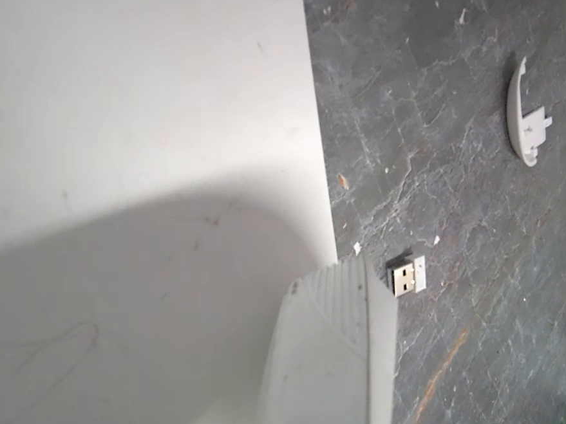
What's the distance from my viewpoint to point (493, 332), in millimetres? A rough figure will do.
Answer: 236
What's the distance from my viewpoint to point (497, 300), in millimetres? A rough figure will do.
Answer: 236
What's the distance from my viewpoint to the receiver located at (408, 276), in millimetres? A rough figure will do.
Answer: 183
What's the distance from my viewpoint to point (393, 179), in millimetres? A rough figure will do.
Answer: 176
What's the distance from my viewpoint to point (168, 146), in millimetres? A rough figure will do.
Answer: 110
